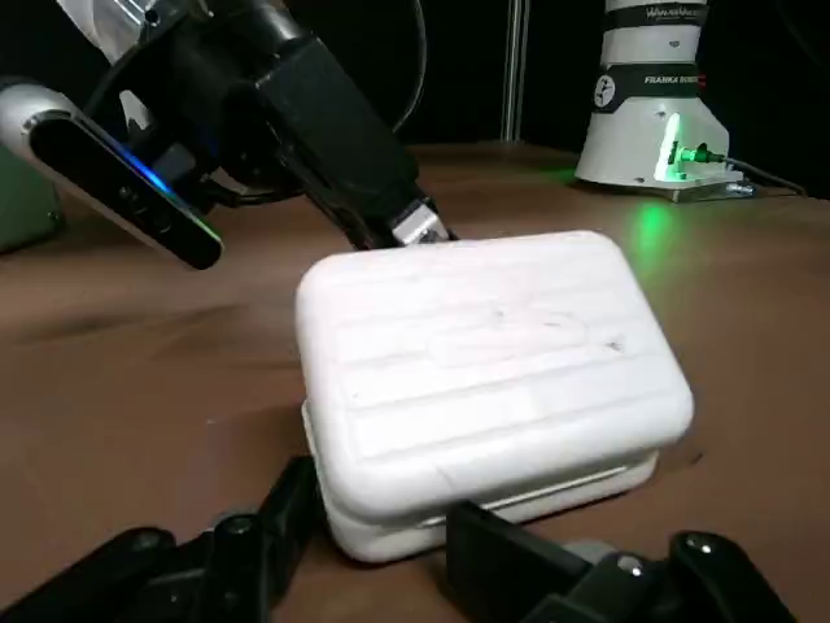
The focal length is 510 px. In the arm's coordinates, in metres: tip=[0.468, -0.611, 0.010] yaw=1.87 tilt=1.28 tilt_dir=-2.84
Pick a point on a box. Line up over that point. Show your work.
Box: at (502, 375)
Where the gripper would land: (390, 481)
Gap right in the picture: about 0.033 m
Gap up in the picture: about 0.003 m
Picture right, in the arm's axes = (cos(yaw), sin(yaw)) = (cos(1.87), sin(1.87)) = (-0.295, 0.956)
Picture up, in the arm's axes = (-sin(yaw), cos(yaw)) = (-0.956, -0.295)
Move = gap right * picture right + gap up * picture up = 0.033 * (-0.295, 0.956) + 0.003 * (-0.956, -0.295) = (-0.013, 0.031) m
Goal = tip + move = (0.468, -0.611) + (-0.013, 0.031) = (0.455, -0.580) m
Length of the move = sqrt((-0.013)^2 + 0.031^2) = 0.034 m
Lined up already (within 0.02 m)? 0.034 >= 0.02, so no
